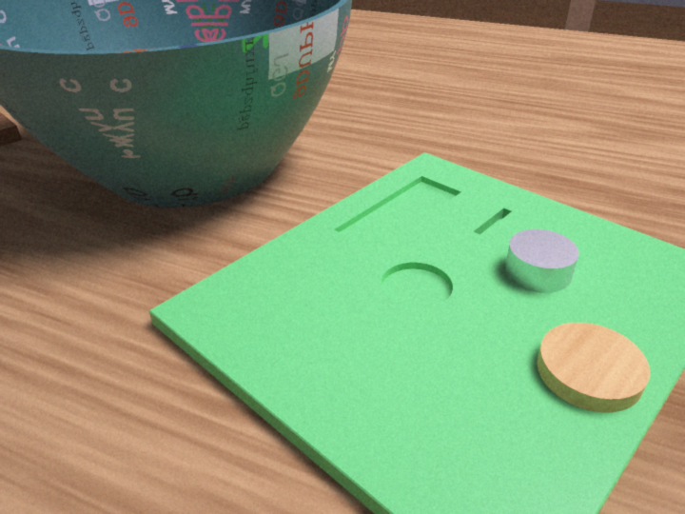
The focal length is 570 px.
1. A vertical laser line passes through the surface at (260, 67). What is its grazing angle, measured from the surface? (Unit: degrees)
10
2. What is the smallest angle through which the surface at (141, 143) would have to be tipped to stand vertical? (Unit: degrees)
25
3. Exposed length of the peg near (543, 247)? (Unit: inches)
0.5
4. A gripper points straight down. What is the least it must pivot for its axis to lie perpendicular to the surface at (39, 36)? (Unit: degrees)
69
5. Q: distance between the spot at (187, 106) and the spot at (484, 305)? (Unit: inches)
6.2
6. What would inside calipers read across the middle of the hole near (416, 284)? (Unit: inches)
1.3
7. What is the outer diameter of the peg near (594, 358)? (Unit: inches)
1.5
